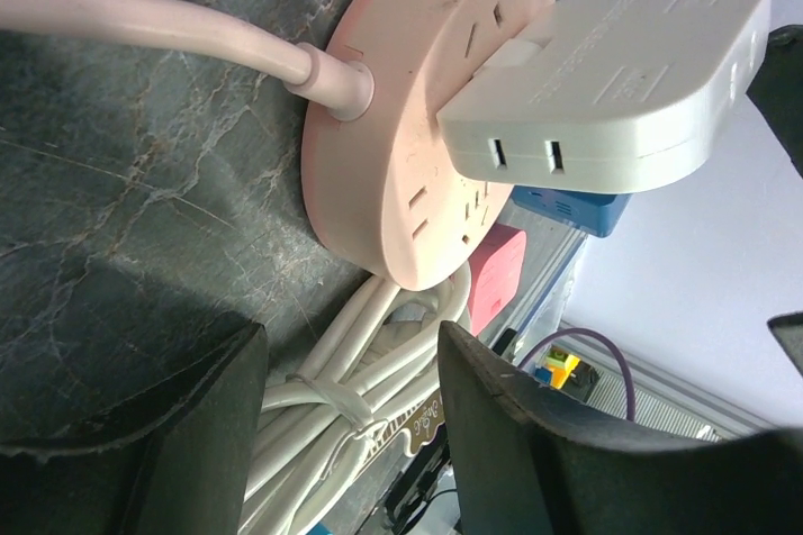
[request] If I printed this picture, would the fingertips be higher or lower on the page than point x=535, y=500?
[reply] Higher
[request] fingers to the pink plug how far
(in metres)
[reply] ~0.141 m
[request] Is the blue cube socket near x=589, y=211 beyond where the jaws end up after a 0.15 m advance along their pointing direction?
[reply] Nope
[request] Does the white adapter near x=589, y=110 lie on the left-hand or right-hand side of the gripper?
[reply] Right
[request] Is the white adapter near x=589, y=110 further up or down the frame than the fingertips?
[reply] Up
